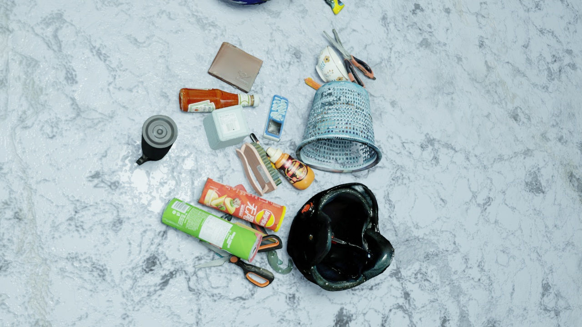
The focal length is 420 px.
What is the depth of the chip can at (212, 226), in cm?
99.0
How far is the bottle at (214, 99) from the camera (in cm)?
108.6
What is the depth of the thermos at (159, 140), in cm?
92.6
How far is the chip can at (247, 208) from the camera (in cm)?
105.2
